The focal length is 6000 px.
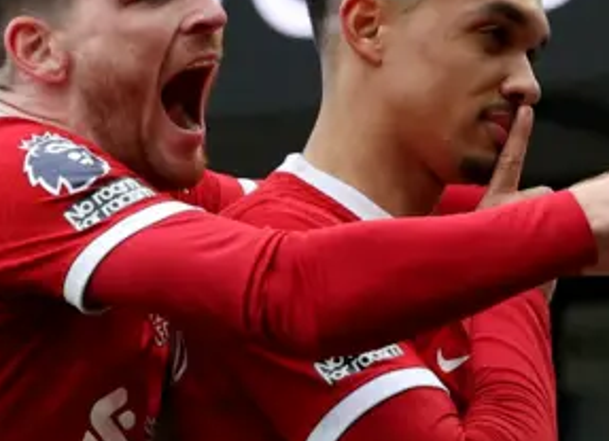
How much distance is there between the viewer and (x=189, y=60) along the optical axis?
24.3ft

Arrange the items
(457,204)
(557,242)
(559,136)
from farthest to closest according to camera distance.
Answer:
(559,136), (457,204), (557,242)

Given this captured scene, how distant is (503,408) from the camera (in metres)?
6.97

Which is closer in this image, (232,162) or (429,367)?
(429,367)

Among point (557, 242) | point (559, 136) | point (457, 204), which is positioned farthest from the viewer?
point (559, 136)

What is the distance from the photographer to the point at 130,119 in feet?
24.3

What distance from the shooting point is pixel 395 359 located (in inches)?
280

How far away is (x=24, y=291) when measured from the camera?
704 centimetres

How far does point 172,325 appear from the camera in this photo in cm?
745

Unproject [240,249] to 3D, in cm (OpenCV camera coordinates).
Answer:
(-7, 3, 669)

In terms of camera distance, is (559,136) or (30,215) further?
(559,136)

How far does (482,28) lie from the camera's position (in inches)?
289

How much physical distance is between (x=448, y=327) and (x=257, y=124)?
40.6 ft

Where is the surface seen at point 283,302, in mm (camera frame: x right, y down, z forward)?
(-23, 90, 6617)

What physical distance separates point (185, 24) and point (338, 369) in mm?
570

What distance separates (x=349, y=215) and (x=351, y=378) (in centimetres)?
43

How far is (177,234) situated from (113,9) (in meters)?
0.68

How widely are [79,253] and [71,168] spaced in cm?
21

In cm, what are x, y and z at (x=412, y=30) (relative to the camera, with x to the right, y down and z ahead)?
(13, -23, 740)

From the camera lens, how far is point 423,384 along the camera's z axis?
7.03 m

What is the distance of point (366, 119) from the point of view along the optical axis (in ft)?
24.5

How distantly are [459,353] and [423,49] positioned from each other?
38 centimetres
